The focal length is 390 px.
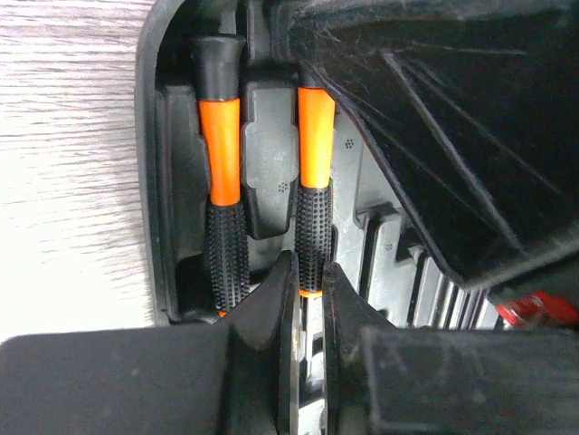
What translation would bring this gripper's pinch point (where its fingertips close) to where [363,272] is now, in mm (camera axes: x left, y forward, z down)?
(-24, 20, 5)

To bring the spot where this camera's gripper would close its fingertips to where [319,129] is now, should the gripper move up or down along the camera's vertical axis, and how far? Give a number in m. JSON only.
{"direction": "up", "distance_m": 0.046}

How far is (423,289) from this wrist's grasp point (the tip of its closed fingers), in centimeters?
7.5

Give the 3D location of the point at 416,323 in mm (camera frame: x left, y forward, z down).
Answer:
(-67, 200, 55)

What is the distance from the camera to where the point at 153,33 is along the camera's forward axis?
93 mm

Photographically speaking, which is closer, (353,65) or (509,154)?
(509,154)

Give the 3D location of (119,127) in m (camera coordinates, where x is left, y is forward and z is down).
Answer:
(0.051, 0.123, -0.027)

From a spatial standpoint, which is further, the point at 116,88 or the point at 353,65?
the point at 116,88

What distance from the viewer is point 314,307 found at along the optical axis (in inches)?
6.12

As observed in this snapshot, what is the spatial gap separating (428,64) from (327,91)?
36 millimetres

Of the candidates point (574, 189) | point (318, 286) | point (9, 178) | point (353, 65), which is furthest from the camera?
point (318, 286)

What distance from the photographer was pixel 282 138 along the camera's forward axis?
0.120 metres

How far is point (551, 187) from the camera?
2.51 inches

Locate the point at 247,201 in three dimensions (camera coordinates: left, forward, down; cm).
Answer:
(1.3, 12.6, -0.5)

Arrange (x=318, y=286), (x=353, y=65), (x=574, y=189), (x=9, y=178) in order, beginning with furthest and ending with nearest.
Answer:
(x=318, y=286) → (x=9, y=178) → (x=353, y=65) → (x=574, y=189)

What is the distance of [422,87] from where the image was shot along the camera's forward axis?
0.076 m

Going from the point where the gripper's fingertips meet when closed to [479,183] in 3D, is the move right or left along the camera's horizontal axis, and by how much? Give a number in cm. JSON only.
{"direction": "right", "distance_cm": 2.7}

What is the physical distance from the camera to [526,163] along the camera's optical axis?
0.217 feet

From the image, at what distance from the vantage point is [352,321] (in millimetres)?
82

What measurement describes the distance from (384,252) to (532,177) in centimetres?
10.3

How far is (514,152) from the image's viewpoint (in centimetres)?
6.7

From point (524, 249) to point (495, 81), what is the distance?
29 millimetres

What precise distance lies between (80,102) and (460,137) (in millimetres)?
103

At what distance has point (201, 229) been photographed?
0.125 m

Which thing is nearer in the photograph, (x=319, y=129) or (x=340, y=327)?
(x=340, y=327)

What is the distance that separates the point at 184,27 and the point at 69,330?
4.38 inches

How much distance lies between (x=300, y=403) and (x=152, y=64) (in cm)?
16.2
